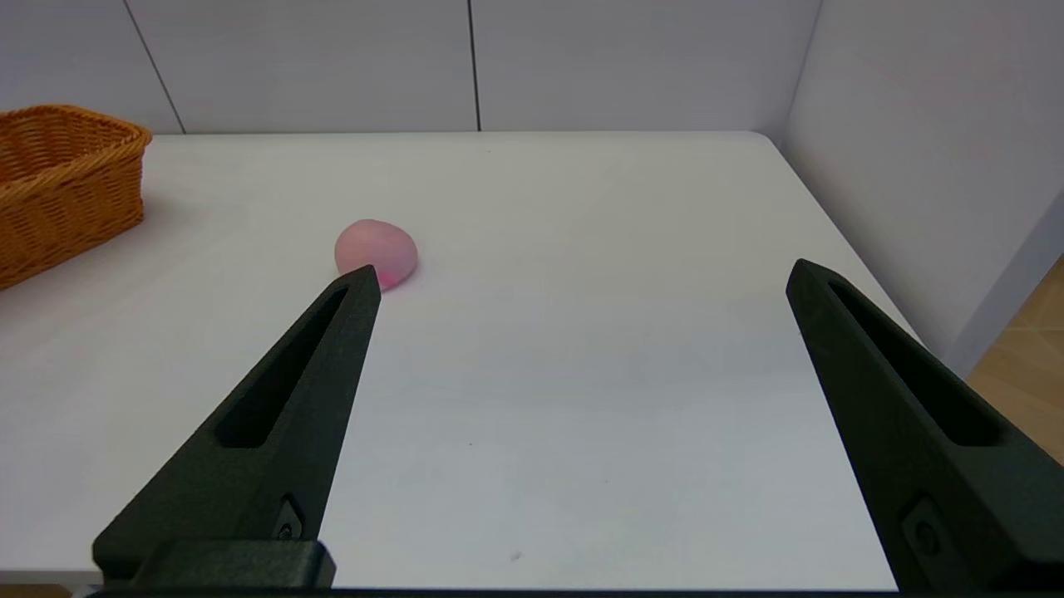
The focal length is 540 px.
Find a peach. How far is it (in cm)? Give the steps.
Location: (376, 252)
Endpoints: (338, 238), (415, 268)
Size in the image = √((415 − 338)² + (268 − 238)²) = 83 px
True size ≈ 6.2 cm
Depth = focal length × true size ÷ size in the image = 540 × 6.2 ÷ 83 = 40.3 cm
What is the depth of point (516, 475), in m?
0.303
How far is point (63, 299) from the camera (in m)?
0.437
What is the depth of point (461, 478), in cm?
30.2
